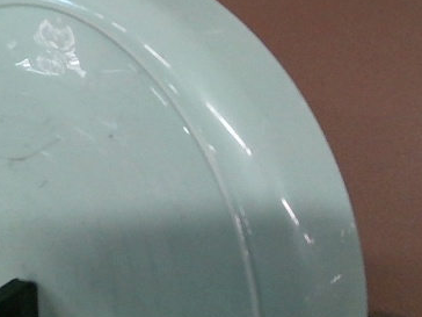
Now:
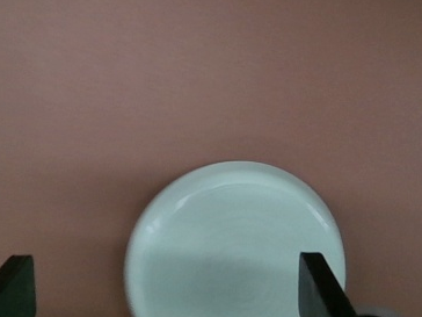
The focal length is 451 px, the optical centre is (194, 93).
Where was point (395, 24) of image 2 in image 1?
out of view
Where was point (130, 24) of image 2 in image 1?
out of view
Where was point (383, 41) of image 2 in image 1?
out of view
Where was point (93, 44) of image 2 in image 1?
out of view
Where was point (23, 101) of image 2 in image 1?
out of view
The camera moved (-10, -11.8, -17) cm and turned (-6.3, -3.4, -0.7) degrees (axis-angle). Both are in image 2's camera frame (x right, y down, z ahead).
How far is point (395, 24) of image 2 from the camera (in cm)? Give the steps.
Same point in image 1: out of view, so can't triangulate
Depth by eye: about 38.8 cm
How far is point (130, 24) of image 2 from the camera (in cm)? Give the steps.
Same point in image 1: out of view, so can't triangulate
Depth by eye: about 37.3 cm
